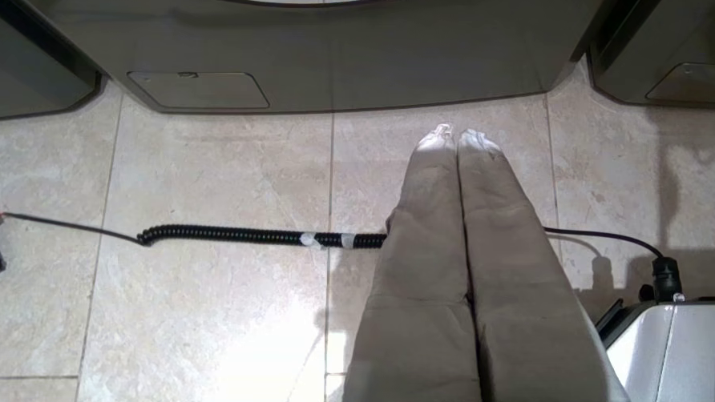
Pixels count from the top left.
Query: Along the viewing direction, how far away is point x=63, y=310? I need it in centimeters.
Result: 79 cm
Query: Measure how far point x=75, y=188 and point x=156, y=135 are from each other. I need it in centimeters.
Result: 14 cm
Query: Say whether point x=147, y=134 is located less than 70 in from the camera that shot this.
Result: yes
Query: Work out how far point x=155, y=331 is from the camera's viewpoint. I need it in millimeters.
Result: 765 mm
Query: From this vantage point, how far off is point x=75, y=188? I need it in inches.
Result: 33 in
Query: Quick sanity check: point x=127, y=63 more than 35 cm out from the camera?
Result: yes
